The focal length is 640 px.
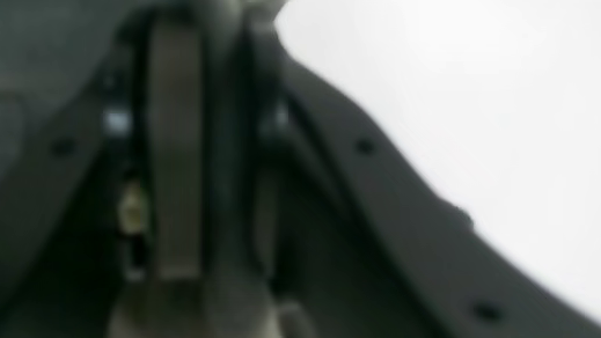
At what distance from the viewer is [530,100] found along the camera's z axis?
0.330 metres

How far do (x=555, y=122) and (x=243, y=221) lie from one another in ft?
0.860

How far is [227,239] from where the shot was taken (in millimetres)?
104

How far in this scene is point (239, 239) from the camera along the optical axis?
105 mm

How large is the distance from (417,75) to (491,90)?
0.037 metres

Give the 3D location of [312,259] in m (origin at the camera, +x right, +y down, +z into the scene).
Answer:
(0.001, 0.012, 0.091)

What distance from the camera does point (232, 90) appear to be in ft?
0.331

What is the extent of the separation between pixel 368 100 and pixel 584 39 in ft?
0.408

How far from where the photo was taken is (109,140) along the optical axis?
85mm

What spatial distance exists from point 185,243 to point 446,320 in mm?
49

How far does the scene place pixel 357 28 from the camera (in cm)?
32.8

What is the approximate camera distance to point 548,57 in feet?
1.118

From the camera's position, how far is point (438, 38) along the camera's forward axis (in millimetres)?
334

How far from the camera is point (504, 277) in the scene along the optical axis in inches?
2.67

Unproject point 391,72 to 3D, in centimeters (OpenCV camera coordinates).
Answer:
(4.5, -4.9, 32.3)

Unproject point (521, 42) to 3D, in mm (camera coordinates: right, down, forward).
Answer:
(113, -67, 342)
